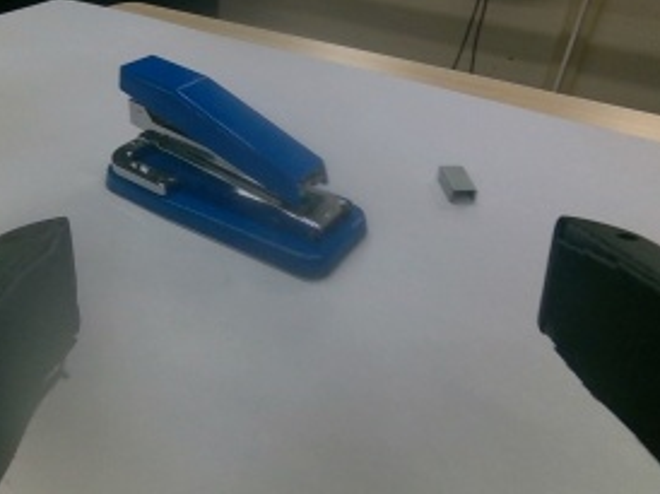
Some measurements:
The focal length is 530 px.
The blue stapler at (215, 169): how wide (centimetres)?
approx. 6cm
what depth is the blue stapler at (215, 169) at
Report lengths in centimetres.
approx. 24cm
